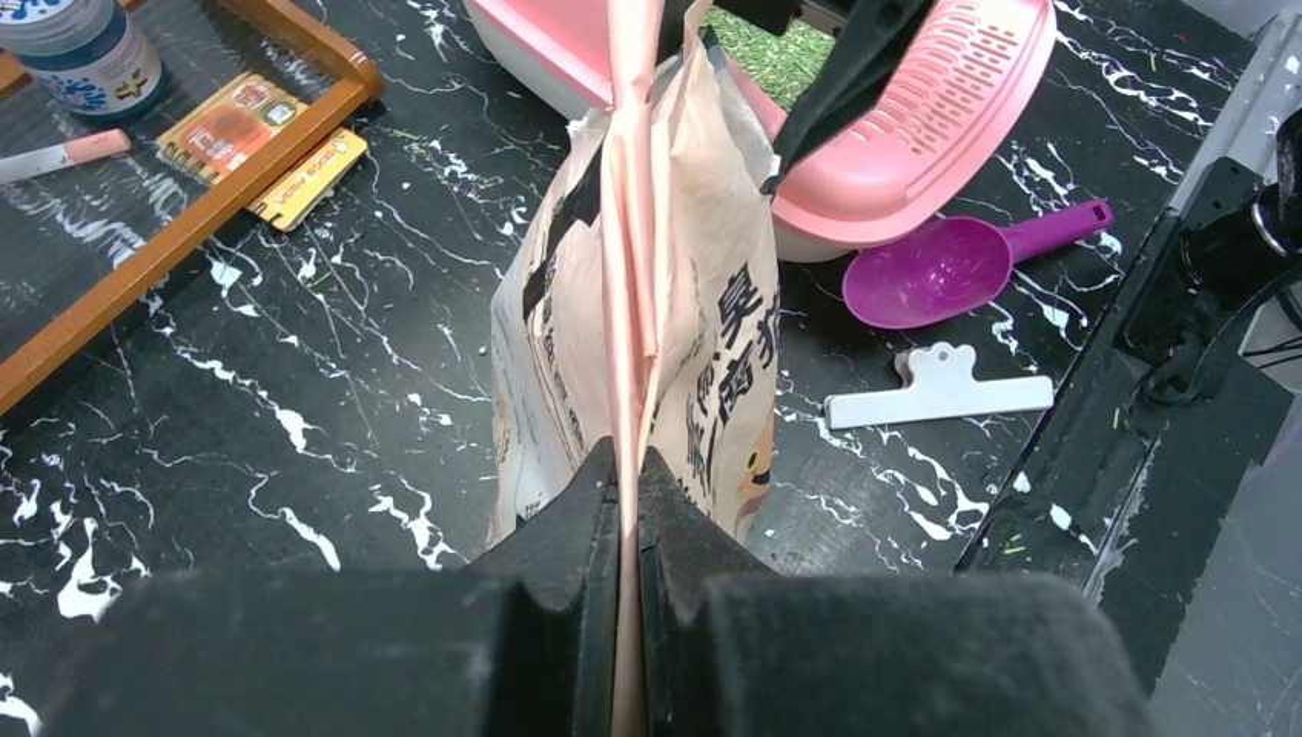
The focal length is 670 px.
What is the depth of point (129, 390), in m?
0.37
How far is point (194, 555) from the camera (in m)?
0.35
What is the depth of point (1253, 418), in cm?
43.2
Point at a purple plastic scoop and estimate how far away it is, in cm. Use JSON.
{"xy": [920, 280], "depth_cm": 42.8}
